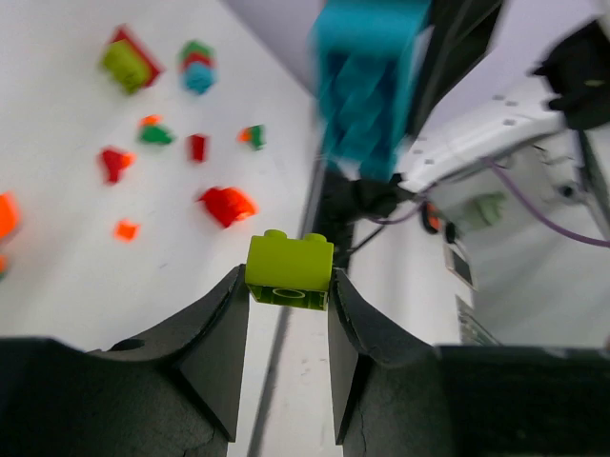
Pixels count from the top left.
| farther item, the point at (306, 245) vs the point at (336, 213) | the point at (336, 213) |
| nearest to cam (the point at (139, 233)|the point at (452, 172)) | the point at (139, 233) |
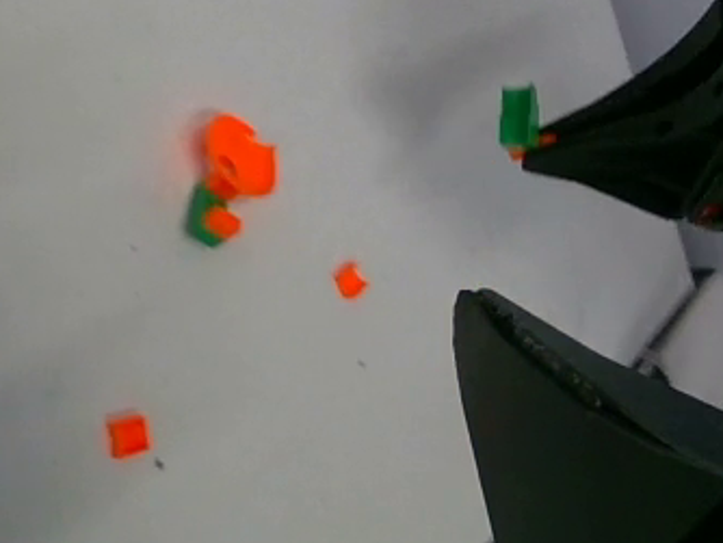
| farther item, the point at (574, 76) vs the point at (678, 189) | the point at (574, 76) |
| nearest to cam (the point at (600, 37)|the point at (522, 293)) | the point at (522, 293) |
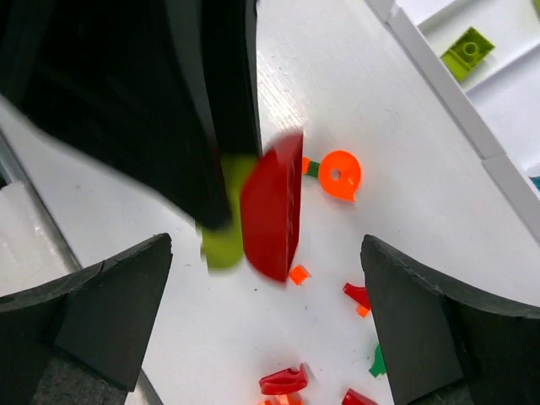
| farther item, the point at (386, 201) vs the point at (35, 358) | the point at (386, 201) |
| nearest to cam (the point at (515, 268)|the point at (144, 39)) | the point at (144, 39) |
